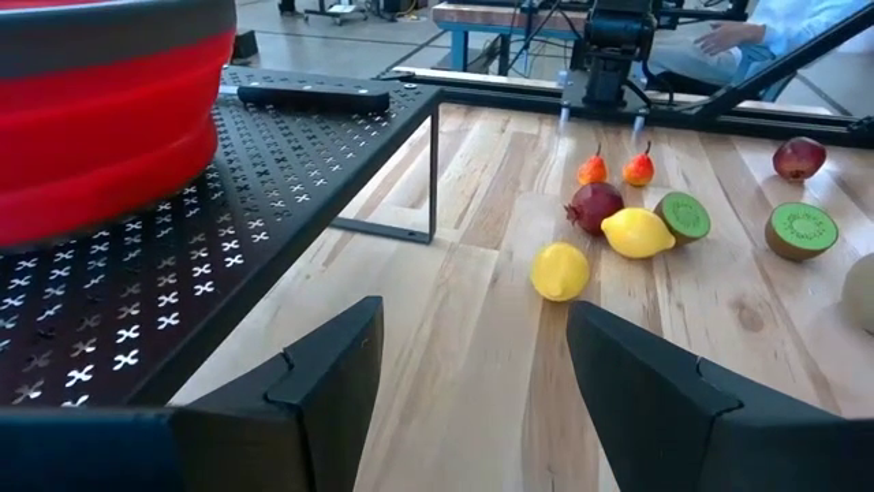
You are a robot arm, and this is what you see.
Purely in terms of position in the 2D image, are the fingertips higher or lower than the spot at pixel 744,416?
Higher.
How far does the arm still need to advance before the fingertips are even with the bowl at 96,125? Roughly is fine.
5 cm.
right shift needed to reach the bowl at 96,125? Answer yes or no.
No.
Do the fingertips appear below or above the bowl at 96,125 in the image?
Below.
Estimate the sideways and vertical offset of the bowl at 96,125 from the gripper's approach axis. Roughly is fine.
Left: 12 cm and up: 5 cm.
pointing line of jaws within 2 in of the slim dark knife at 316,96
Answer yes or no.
No.
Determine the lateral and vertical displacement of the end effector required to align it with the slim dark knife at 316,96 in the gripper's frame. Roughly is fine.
Left: 9 cm and up: 5 cm.
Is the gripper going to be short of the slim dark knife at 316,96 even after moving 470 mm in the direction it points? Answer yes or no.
No.
